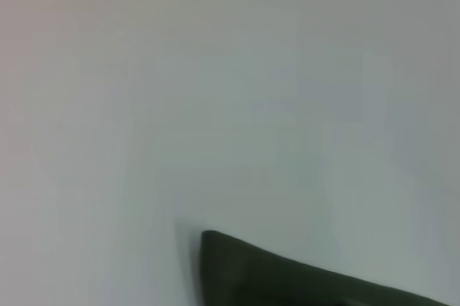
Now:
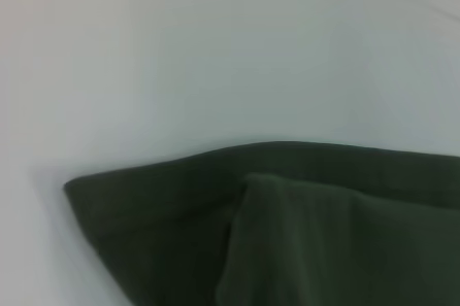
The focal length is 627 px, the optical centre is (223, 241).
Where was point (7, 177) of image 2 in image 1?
[160, 284]
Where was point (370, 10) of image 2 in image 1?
[420, 193]
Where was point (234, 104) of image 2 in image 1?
[320, 251]
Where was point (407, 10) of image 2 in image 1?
[448, 197]
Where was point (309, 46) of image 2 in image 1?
[375, 215]
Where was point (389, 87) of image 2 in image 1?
[434, 255]
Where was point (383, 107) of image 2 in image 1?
[429, 271]
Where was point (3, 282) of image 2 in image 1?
out of view
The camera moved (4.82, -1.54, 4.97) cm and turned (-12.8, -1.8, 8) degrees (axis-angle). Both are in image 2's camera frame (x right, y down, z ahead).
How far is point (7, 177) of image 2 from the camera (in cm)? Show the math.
Same point in image 1: (160, 284)
Lens distortion: small
Corrected for the turn = (160, 284) rotated by (12.8, 1.8, -8) degrees = (176, 151)
Shift in x = 176 - 7 = 169 px
Pixels from centre = 176 - 223 = -47 px
Depth = (focal length * move right - pixels from centre * move ahead) / shift = (627 * 4.82 - (-47) * 4.97) / 169 = (3022.14 - (-233.59)) / 169 = 3255.73 / 169 = 19.3 cm
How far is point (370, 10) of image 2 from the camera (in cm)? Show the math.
Same point in image 1: (420, 193)
Lens distortion: small
Corrected for the turn = (420, 193) rotated by (12.8, 1.8, -8) degrees = (433, 16)
Shift in x = 433 - 370 = 63 px
Pixels from centre = 433 - 223 = 210 px
Depth = (focal length * move right - pixels from centre * move ahead) / shift = (627 * 4.82 - 210 * 4.97) / 63 = (3022.14 - 1043.7) / 63 = 1978.44 / 63 = 31.4 cm
